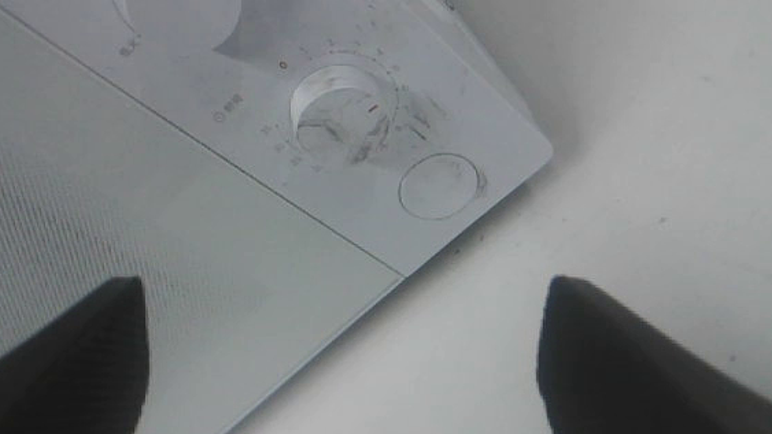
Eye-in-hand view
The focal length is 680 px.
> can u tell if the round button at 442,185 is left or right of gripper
right
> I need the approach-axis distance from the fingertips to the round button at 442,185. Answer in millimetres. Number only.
169
